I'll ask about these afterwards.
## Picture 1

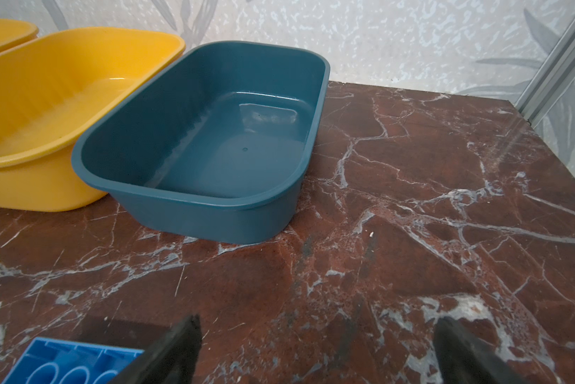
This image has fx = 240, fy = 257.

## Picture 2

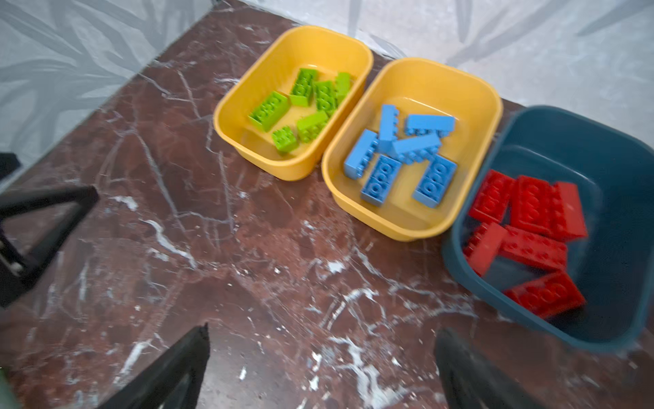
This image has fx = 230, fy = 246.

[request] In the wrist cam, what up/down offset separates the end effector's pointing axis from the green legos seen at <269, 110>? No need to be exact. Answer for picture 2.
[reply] Around 48 millimetres up, I think.
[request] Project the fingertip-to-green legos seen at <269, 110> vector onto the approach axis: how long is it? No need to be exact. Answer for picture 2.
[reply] Something like 351 millimetres.
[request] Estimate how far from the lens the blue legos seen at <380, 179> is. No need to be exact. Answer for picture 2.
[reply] 325 millimetres or so.
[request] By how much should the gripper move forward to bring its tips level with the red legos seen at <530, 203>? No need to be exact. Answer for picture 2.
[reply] Around 197 millimetres to go.
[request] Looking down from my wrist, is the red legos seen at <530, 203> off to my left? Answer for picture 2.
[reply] No
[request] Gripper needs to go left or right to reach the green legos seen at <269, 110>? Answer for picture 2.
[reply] Left.
